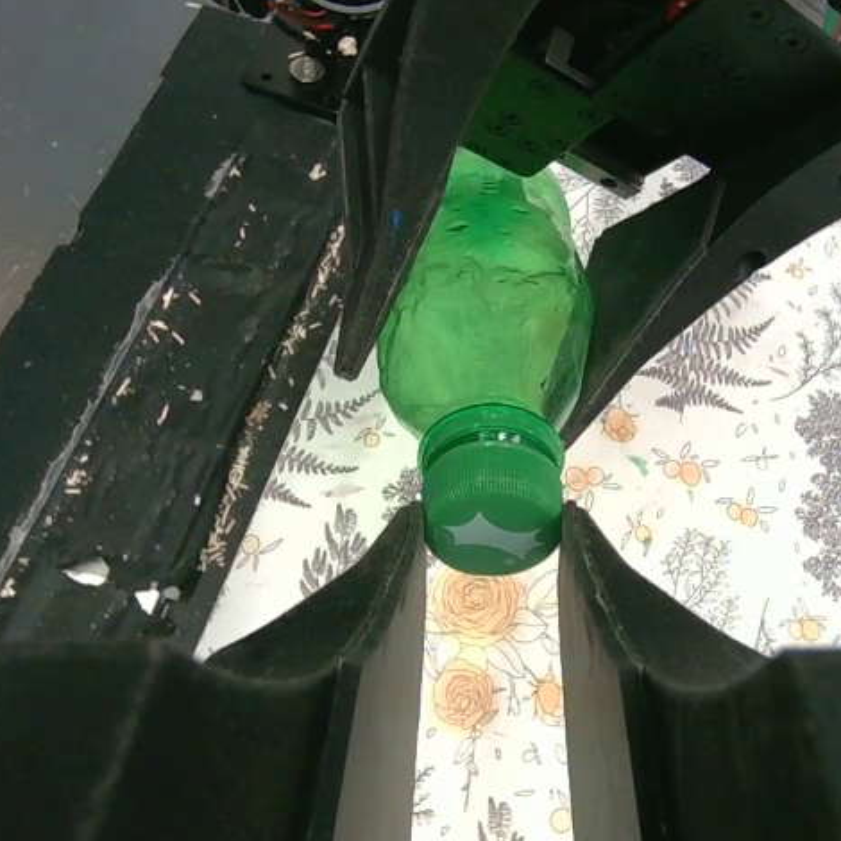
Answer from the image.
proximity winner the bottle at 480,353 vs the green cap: the green cap
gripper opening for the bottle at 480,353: 5 cm
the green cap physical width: 3 cm
